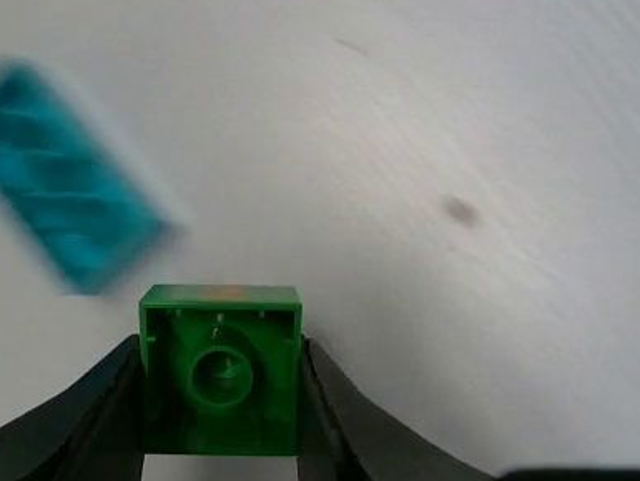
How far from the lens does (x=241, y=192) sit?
181 mm

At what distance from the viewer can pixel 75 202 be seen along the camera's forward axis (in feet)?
0.59

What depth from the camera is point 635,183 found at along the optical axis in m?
0.17

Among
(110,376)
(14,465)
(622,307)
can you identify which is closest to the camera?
(14,465)

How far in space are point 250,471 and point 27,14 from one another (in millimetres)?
149

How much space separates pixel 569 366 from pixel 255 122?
0.343 feet

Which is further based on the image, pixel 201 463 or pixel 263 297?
pixel 201 463

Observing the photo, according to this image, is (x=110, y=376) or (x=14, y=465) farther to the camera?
(x=110, y=376)

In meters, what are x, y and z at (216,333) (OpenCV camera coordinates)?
(-0.020, 0.018, 0.126)

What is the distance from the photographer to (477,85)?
6.93 inches

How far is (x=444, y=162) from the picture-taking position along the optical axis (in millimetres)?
176

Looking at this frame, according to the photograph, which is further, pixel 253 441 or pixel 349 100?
pixel 349 100

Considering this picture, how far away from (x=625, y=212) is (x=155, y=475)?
14.4 centimetres

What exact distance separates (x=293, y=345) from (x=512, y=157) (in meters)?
0.08

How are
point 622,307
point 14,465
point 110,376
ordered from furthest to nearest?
1. point 622,307
2. point 110,376
3. point 14,465

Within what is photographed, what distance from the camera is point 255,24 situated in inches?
7.20

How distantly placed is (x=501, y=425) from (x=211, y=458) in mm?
79

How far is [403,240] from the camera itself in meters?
0.18

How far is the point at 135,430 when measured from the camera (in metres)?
0.12

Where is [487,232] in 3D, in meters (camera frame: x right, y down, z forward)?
(0.043, -0.002, 0.174)

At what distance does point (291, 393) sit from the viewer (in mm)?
131

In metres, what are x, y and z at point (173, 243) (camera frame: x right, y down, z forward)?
(-0.042, 0.001, 0.182)

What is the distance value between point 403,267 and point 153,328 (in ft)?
0.24
